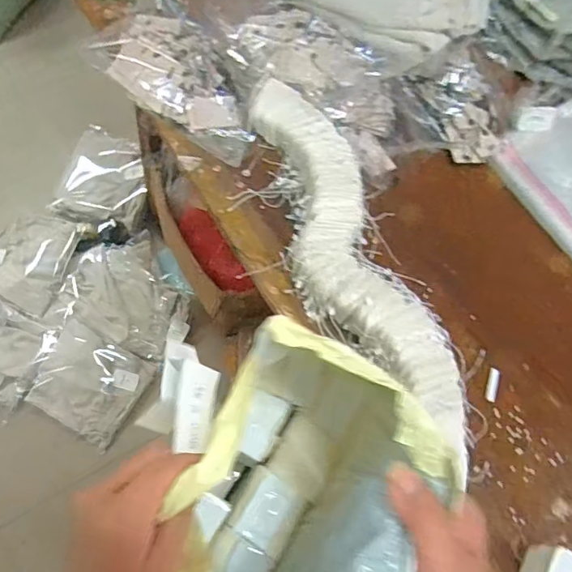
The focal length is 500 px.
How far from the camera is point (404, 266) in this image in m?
0.780

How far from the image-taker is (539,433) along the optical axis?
2.302 feet

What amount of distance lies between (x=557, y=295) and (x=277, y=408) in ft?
1.894

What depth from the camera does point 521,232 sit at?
833 millimetres

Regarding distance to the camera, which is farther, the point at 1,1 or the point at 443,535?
the point at 1,1

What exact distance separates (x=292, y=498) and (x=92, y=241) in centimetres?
118.6

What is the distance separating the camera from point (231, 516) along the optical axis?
36.0 cm

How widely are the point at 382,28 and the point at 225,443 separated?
83.6 cm

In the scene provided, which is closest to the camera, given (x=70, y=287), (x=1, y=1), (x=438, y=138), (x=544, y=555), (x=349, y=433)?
(x=349, y=433)

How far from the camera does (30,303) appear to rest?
4.237ft

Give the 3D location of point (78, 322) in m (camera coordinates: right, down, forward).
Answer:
(-0.568, 0.100, 1.296)

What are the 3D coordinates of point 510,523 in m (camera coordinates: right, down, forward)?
(0.290, 0.313, 0.643)

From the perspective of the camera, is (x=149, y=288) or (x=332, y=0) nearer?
(x=332, y=0)

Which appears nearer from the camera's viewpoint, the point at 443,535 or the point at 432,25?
the point at 443,535

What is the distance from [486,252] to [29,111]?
1856 mm

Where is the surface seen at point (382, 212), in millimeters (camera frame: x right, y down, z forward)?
(143, -106, 813)

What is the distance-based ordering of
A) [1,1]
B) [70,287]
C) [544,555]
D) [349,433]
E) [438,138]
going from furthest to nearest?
[1,1], [70,287], [438,138], [544,555], [349,433]

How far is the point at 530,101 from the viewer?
35.00 inches

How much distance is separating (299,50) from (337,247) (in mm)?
335

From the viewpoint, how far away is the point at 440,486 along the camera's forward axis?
263 mm

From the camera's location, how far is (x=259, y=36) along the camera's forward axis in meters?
0.833

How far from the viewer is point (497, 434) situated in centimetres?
69.1

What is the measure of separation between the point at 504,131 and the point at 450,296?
1.027 feet
